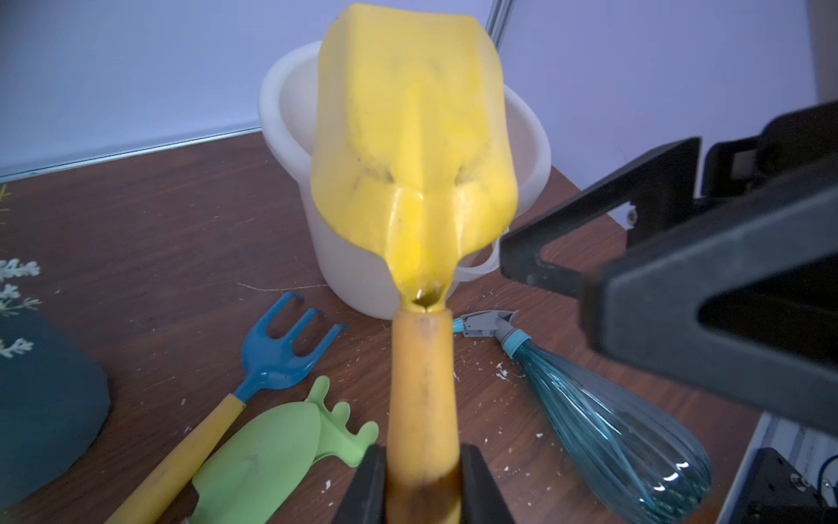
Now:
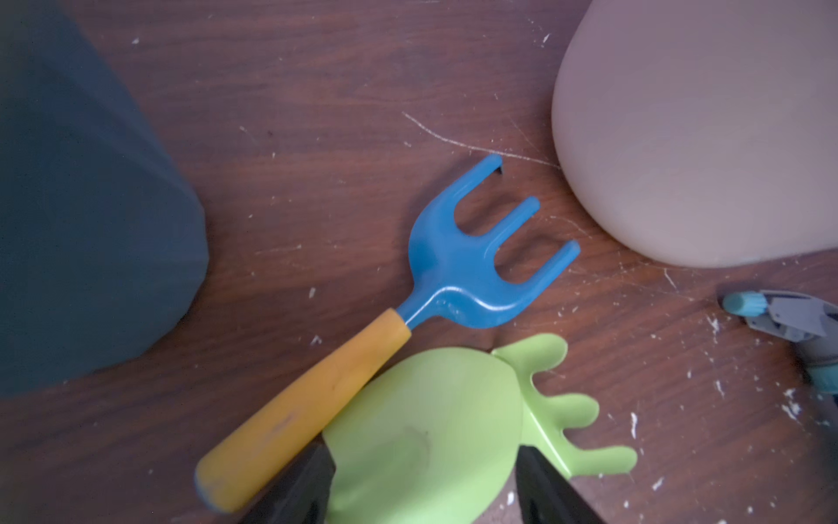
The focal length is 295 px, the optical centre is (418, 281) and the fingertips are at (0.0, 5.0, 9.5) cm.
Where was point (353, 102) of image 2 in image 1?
[204, 286]
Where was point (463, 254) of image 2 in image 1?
[272, 350]
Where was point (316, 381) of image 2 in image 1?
[180, 450]
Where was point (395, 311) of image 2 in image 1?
[233, 394]
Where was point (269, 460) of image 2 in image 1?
[151, 507]
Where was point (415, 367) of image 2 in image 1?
[254, 422]
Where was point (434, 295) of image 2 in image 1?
[257, 378]
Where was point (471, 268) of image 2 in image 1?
[278, 357]
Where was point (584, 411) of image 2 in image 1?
[344, 412]
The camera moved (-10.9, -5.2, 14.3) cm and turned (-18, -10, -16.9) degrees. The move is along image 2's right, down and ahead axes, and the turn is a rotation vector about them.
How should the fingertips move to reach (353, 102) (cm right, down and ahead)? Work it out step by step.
In image 1: (204, 286)
Lens distortion: small
Without the rotation = (204, 286) rotated by (18, 10, 16.9) degrees = (282, 141)
Disparity in x = 282 - 353 = -71 px
Pixels from centre = 282 - 418 = -136 px
Depth = (focal length · move right - pixels from centre · move ahead) / disparity = (295 · (-10.9) - (-136) · 14.3) / (-71) = (-3215.5 - (-1944.8)) / (-71) = -1270.7 / (-71) = 17.9 cm
Right of the camera ≈ -4.0 cm
Down from the camera ≈ -10.1 cm
Offset = (right, down, depth) - fingertips = (-4.0, -10.1, 17.9) - (0.0, 5.0, 9.5) = (-4.0, -15.1, 8.4) cm
Would closing now pinch that exact spot? no
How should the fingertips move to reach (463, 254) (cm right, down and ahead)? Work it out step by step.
In image 1: (272, 350)
Lens distortion: small
Without the rotation = (272, 350) rotated by (18, 10, 16.9) degrees = (332, 221)
Disparity in x = 332 - 463 = -131 px
Pixels from centre = 332 - 418 = -86 px
Depth = (focal length · move right - pixels from centre · move ahead) / disparity = (295 · (-10.9) - (-86) · 14.3) / (-131) = (-3215.5 - (-1229.8)) / (-131) = -1985.7 / (-131) = 15.2 cm
Right of the camera = (x - centre x) · depth / focal length = (463 - 418) · 15.2 / 295 = 2.3 cm
Down from the camera = (y - centre y) · depth / focal length = (254 - 281) · 15.2 / 295 = -1.4 cm
Offset = (right, down, depth) - fingertips = (2.3, -1.4, 15.2) - (0.0, 5.0, 9.5) = (2.3, -6.4, 5.7) cm
Would closing now pinch that exact spot? no
